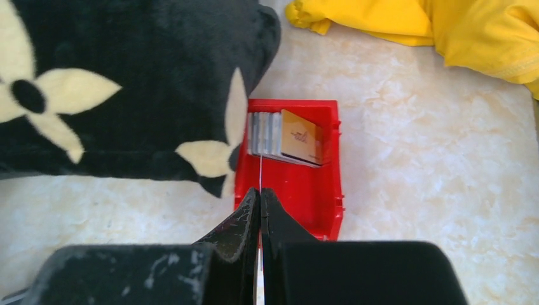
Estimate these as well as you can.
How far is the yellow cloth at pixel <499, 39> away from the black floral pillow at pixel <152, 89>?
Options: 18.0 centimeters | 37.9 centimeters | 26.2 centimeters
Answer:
37.9 centimeters
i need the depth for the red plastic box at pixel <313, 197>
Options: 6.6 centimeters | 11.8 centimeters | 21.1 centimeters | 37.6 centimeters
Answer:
37.6 centimeters
